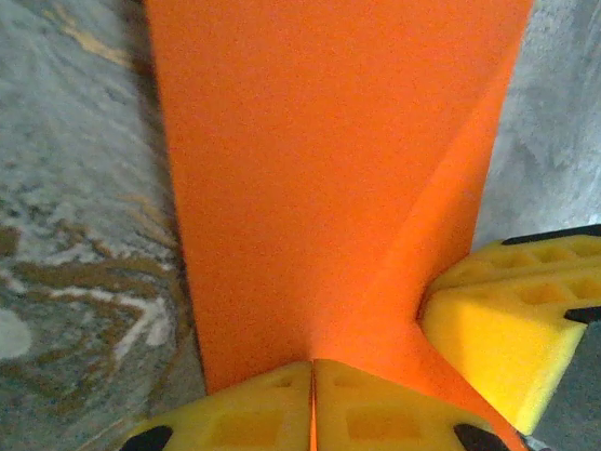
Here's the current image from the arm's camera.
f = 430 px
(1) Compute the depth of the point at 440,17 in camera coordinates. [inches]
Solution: 3.1 in
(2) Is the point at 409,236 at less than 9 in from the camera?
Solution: Yep
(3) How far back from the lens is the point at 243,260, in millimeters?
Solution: 66 mm
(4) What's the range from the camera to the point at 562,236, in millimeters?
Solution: 137 mm
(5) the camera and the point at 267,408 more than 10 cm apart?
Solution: Nope
